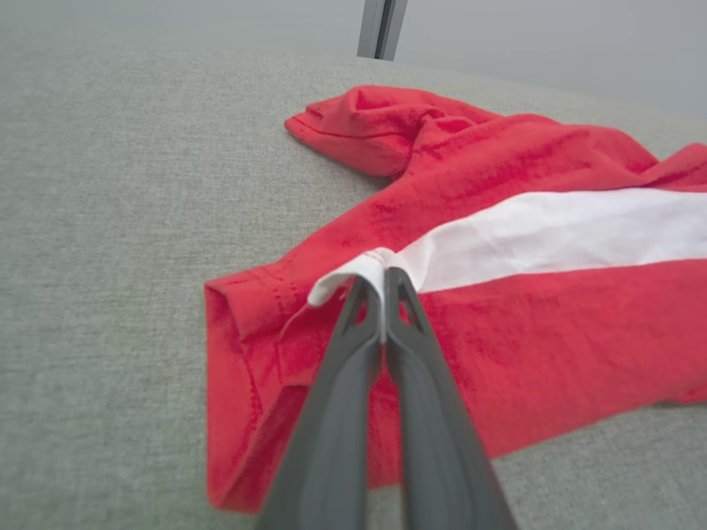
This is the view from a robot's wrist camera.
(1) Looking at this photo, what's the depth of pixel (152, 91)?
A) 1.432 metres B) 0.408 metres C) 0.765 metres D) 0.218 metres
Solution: D
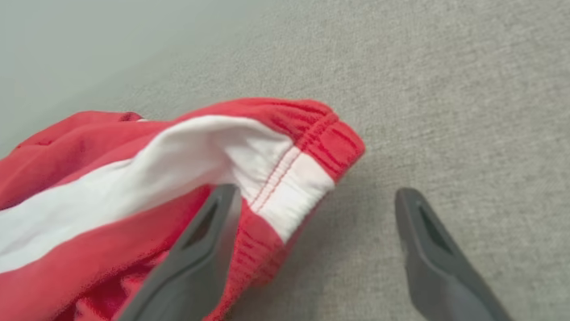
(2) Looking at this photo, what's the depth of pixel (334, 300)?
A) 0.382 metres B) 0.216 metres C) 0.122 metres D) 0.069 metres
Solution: C
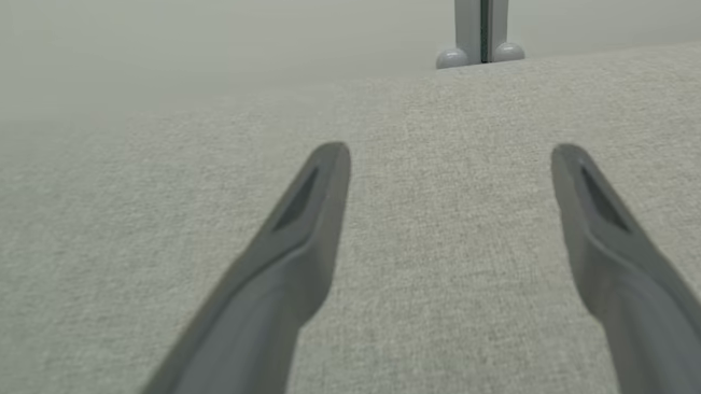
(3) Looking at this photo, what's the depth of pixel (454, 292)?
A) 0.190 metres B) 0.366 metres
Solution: A
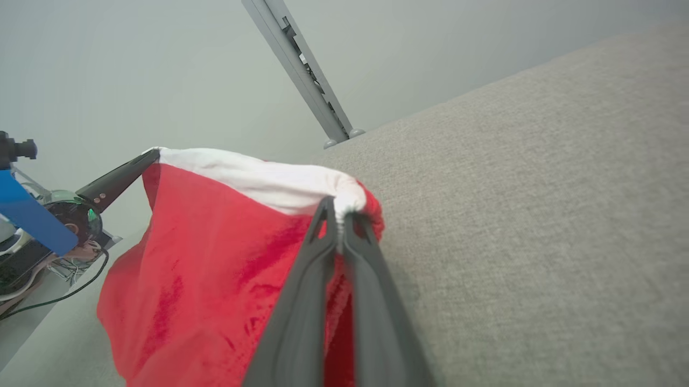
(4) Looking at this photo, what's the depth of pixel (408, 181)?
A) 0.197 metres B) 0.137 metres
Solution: A
